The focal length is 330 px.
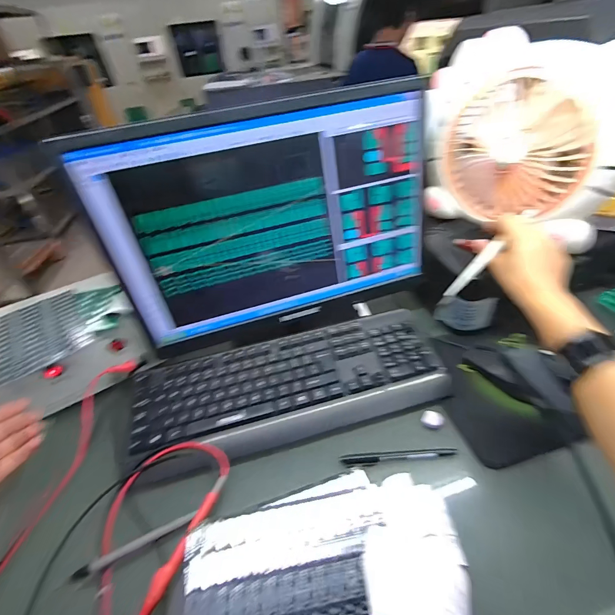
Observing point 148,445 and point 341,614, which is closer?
point 341,614

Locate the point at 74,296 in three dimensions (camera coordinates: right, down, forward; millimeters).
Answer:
(-369, -19, 537)

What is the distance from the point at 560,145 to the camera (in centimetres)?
39.6

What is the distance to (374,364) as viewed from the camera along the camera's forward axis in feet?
1.555

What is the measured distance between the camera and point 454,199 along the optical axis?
0.535 metres

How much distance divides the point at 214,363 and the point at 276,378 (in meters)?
0.101

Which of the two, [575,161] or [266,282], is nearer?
[575,161]

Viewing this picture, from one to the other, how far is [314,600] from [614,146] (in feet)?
1.837

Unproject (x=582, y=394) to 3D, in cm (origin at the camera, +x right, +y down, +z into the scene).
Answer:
(25.7, 8.1, 29.9)

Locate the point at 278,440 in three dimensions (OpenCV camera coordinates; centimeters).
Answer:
(-3.6, 16.6, 41.9)

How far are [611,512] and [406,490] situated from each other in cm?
16.7

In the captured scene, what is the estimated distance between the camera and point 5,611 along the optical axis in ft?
1.116

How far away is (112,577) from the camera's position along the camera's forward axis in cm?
34.7

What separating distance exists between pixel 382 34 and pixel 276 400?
1.696m

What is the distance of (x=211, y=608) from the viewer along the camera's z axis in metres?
0.259

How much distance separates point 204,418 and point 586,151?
583mm

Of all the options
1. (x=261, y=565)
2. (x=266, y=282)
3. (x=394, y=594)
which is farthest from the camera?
(x=266, y=282)

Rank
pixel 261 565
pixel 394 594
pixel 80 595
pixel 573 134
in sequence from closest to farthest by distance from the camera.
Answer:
1. pixel 394 594
2. pixel 261 565
3. pixel 80 595
4. pixel 573 134

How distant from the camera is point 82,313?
50.2 cm

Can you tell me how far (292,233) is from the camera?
1.482ft

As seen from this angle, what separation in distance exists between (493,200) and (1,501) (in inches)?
30.71

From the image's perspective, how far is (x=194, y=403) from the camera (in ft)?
1.506

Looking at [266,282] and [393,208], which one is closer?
[393,208]
